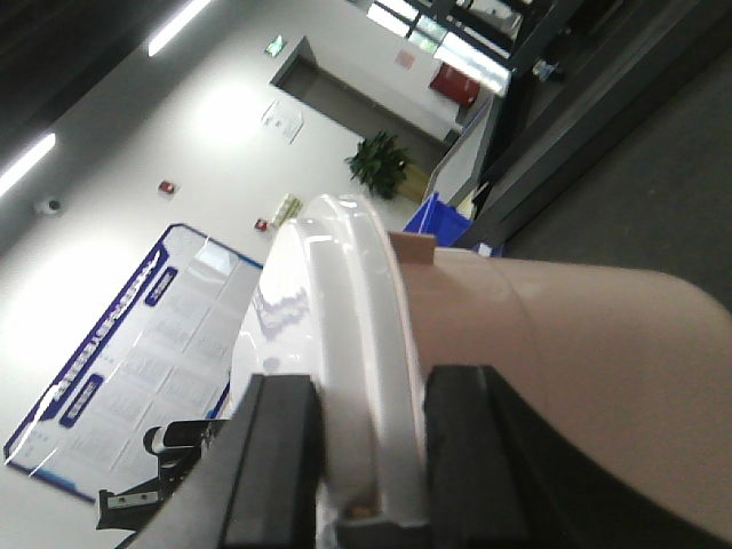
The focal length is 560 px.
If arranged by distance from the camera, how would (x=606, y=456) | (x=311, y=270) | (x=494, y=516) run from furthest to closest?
1. (x=606, y=456)
2. (x=311, y=270)
3. (x=494, y=516)

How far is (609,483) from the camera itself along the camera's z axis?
0.251 ft

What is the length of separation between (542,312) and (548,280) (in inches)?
0.82

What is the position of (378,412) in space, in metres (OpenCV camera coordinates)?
(0.003, 0.029, 0.104)

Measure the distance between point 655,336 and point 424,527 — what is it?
116 millimetres

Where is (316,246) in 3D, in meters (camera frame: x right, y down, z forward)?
(-0.011, -0.002, 0.127)

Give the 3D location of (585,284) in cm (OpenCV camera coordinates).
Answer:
(7.2, 0.9, 18.7)

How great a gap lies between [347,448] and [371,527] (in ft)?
0.044

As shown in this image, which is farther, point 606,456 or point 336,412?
point 606,456

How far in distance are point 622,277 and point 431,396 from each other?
5.00 inches

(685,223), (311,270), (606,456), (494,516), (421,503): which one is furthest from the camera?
(685,223)

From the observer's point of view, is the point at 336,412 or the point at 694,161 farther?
the point at 694,161

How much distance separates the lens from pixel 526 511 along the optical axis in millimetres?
72

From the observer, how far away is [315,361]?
0.365ft

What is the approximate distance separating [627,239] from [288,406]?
834mm

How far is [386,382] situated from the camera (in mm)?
107

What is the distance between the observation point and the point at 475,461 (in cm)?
8.3

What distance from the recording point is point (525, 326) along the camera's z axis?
0.158 metres

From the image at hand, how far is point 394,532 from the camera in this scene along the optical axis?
0.097 m

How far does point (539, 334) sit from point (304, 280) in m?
0.073

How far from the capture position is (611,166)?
33.12 inches

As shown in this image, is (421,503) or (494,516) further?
(421,503)

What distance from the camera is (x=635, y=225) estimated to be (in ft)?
2.742
